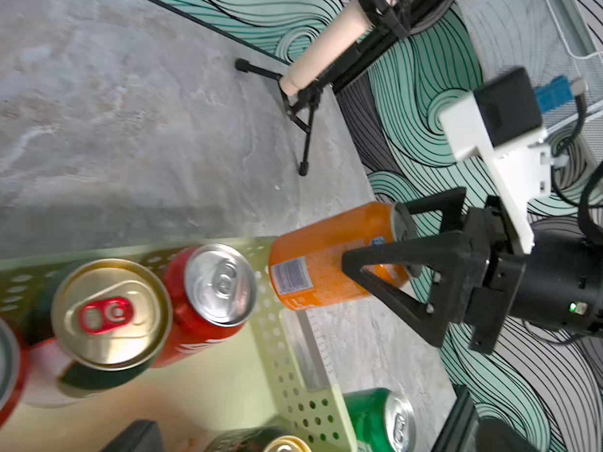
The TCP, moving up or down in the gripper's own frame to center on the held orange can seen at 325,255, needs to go 1.1 inches down.
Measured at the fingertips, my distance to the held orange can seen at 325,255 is 6.4 inches.
